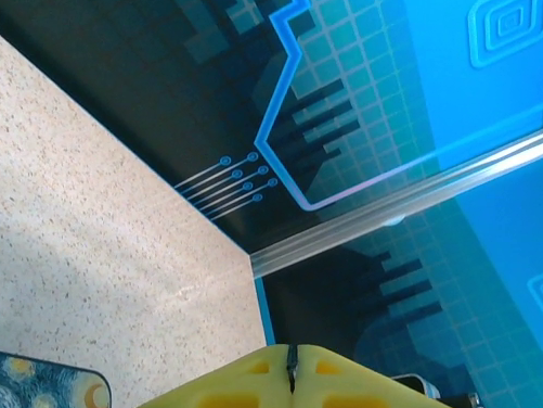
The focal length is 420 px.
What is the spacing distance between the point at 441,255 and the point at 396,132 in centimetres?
23.9

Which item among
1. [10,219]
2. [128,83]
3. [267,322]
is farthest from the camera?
[267,322]

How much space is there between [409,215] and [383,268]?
12.0 centimetres

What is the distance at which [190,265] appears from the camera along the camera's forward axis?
603 millimetres

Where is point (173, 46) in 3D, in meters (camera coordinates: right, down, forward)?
(-0.116, -0.189, 0.513)

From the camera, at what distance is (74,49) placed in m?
0.493

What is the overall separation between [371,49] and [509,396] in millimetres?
539

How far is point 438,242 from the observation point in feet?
2.508

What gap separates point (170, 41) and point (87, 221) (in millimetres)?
233

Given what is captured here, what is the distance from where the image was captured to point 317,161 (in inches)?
28.11

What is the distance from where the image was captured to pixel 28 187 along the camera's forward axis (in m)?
0.382

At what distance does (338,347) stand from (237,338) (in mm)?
208

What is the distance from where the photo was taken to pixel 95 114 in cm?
55.9

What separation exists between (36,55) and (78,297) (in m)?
0.286

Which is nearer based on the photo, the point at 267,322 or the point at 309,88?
the point at 309,88

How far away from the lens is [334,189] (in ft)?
2.562

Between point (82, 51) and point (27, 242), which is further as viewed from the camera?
point (82, 51)

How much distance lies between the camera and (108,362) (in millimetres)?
378

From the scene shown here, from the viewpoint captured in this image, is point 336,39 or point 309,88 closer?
point 336,39

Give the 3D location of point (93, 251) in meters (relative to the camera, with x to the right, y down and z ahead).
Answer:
(-0.177, 0.047, 0.426)

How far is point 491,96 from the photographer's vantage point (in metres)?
0.678

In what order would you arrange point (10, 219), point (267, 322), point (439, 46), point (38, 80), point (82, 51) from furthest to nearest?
1. point (267, 322)
2. point (439, 46)
3. point (82, 51)
4. point (38, 80)
5. point (10, 219)

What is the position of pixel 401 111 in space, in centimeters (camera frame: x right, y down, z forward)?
(20.7, -14.7, 66.5)
